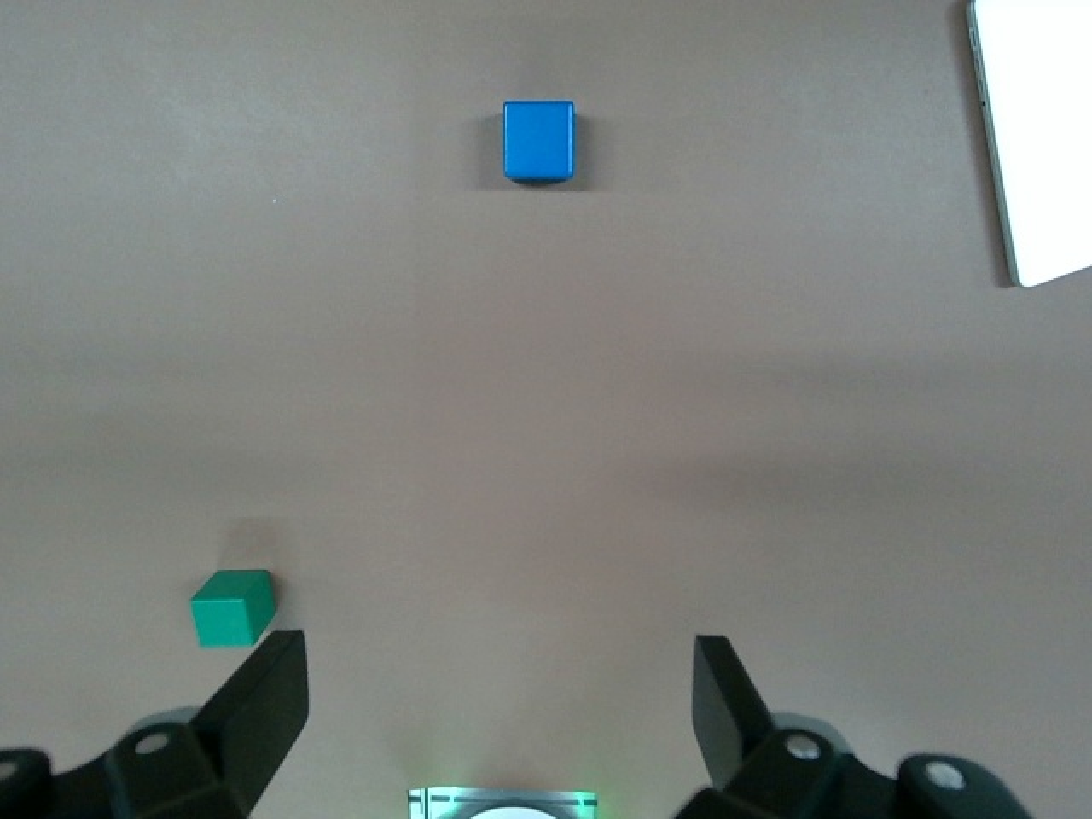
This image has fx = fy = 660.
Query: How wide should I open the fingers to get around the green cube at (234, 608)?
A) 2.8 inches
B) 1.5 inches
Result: A
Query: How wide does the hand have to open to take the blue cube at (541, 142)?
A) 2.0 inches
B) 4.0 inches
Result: A
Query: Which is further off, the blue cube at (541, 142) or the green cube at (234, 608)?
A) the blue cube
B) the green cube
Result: B
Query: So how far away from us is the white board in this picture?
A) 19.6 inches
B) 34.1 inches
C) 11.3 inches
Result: A
